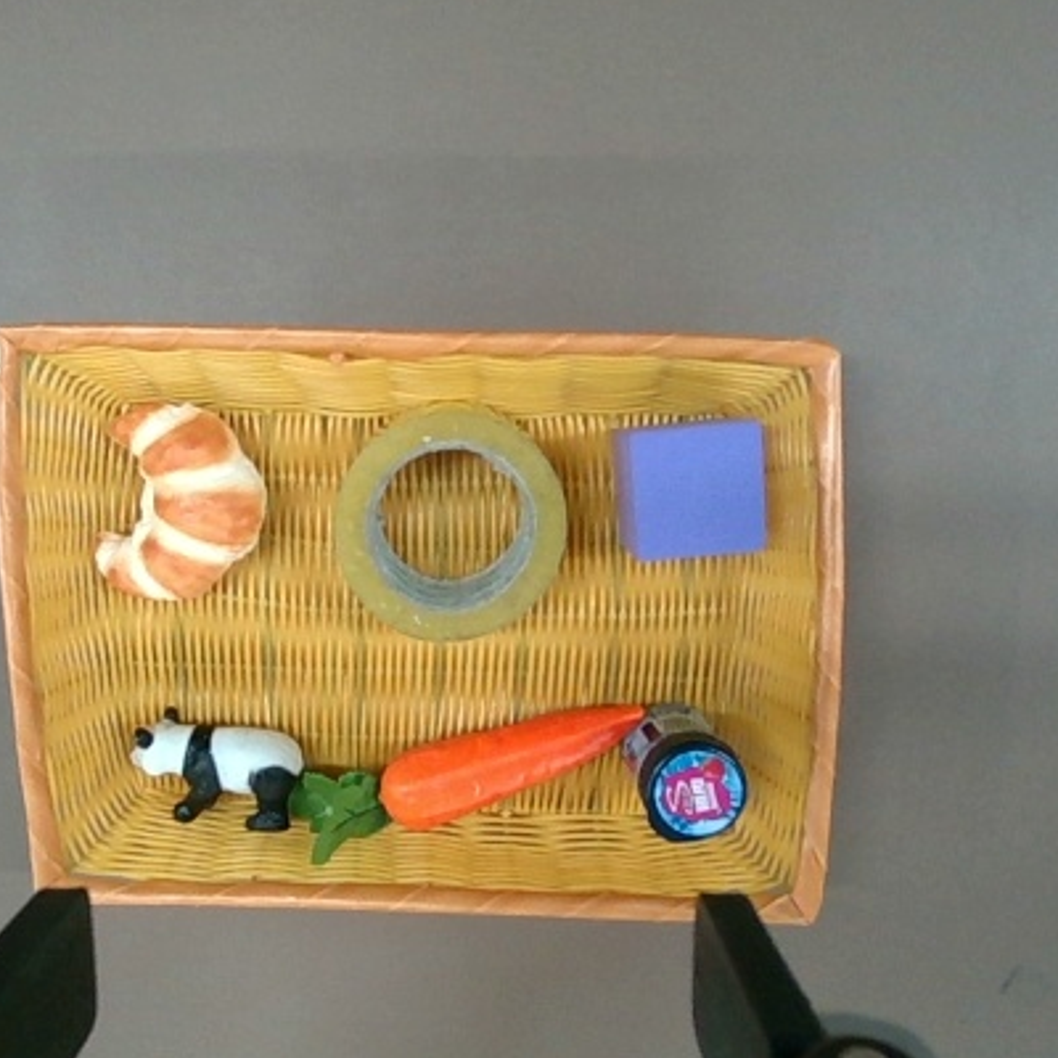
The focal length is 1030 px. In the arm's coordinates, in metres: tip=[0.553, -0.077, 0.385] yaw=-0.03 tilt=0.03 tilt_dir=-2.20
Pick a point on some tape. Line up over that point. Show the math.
Tape: pixel (411, 601)
Spot straight below the gripper: (448, 618)
Error right in the image ≈ -0.017 m
Error up in the image ≈ 0.008 m
Image right, in the arm's axes = (cos(yaw), sin(yaw)) = (cos(-0.03), sin(-0.03)) = (1.000, -0.030)
Image up, in the arm's axes = (-sin(yaw), cos(yaw)) = (0.030, 1.000)
Move = error right × image right + error up × image up = -0.017 × (1.000, -0.030) + 0.008 × (0.030, 1.000) = (-0.017, 0.009) m
Target = tip + move = (0.553, -0.077) + (-0.017, 0.009) = (0.536, -0.068) m
Distance to move = √((-0.017)² + 0.009²) = 0.019 m
Lined up before the move (within 0.02 m)? 0.019 < 0.02, so yes
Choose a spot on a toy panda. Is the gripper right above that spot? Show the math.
Toy panda: pixel (242, 760)
Spot straight below the gripper: (448, 618)
Error right in the image ≈ -0.110 m
Error up in the image ≈ -0.076 m
Image right, in the arm's axes = (cos(yaw), sin(yaw)) = (cos(-0.03), sin(-0.03)) = (1.000, -0.030)
Image up, in the arm's axes = (-sin(yaw), cos(yaw)) = (0.030, 1.000)
Move = error right × image right + error up × image up = -0.110 × (1.000, -0.030) + (-0.076) × (0.030, 1.000) = (-0.112, -0.073) m
Target = tip + move = (0.553, -0.077) + (-0.112, -0.073) = (0.441, -0.150) m
Distance to move = √((-0.112)² + (-0.073)²) = 0.134 m
Lined up (within 0.02 m)? 0.134 ≥ 0.02, so no
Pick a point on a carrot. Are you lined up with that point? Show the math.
Carrot: pixel (435, 781)
Spot straight below the gripper: (448, 618)
Error right in the image ≈ -0.009 m
Error up in the image ≈ -0.086 m
Image right, in the arm's axes = (cos(yaw), sin(yaw)) = (cos(-0.03), sin(-0.03)) = (1.000, -0.030)
Image up, in the arm's axes = (-sin(yaw), cos(yaw)) = (0.030, 1.000)
Move = error right × image right + error up × image up = -0.009 × (1.000, -0.030) + (-0.086) × (0.030, 1.000) = (-0.012, -0.086) m
Target = tip + move = (0.553, -0.077) + (-0.012, -0.086) = (0.541, -0.163) m
Distance to move = √((-0.012)² + (-0.086)²) = 0.087 m
Lined up (within 0.02 m)? 0.087 ≥ 0.02, so no
